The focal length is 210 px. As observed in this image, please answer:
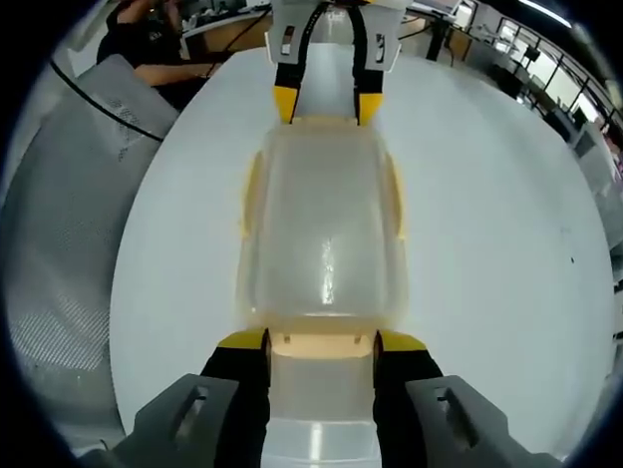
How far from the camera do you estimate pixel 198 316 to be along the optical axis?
12.4 cm

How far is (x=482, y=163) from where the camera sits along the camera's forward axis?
174 mm

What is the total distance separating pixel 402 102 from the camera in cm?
21.3

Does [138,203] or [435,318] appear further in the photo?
[138,203]

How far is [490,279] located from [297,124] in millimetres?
221

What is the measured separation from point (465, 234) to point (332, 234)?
0.368ft

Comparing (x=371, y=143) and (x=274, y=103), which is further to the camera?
(x=274, y=103)

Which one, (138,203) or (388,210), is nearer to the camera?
(388,210)

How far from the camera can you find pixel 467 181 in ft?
0.533

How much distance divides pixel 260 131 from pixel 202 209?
0.097m

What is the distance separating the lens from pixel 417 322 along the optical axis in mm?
117

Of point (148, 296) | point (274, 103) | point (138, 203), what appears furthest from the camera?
point (274, 103)

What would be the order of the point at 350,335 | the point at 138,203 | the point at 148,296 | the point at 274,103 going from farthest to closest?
the point at 274,103, the point at 138,203, the point at 148,296, the point at 350,335

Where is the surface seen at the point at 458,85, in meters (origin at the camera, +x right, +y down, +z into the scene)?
(0.288, -0.301, 0.264)

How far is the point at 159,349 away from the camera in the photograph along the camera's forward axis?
11.3 centimetres

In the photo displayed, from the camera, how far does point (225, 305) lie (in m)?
0.127

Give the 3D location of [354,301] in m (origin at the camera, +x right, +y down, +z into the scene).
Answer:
(0.026, 0.041, 0.121)

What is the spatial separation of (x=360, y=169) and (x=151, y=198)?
0.670 ft

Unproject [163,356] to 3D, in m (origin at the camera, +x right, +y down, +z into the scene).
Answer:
(-0.113, 0.092, 0.111)

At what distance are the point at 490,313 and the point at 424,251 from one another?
0.271 feet

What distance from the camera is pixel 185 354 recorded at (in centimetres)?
11.2

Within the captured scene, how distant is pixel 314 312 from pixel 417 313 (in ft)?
0.224

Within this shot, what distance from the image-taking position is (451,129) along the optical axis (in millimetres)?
195
